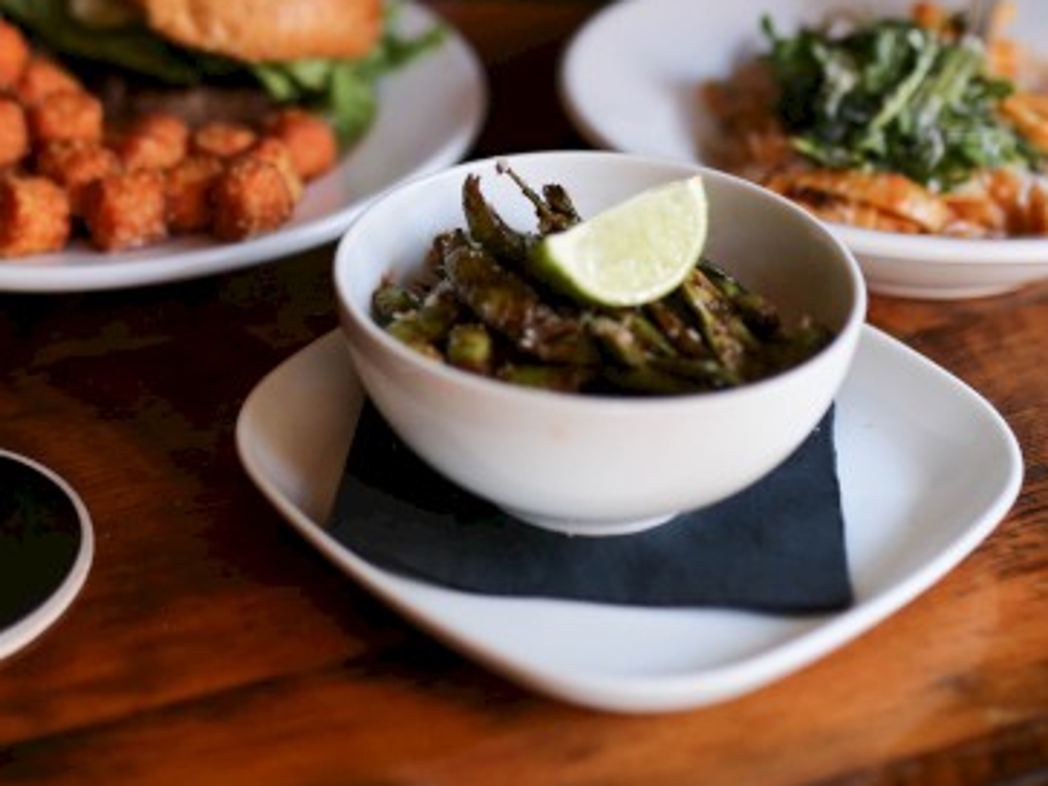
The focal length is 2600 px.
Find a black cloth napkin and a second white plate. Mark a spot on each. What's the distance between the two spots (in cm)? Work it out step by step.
Black cloth napkin: pixel (610, 567), depth ~ 61.5 cm
Second white plate: pixel (674, 657), depth ~ 59.4 cm
Gap across the image ~ 2.2 cm
Depth gap = 61.5 - 59.4 = 2.1 cm
Distance = sqrt(gap across the image**2 + depth gap**2) = sqrt(2.2**2 + 2.1**2) = 3.0 cm
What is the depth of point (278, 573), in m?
0.637
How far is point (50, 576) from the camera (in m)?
0.628
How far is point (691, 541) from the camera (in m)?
0.623
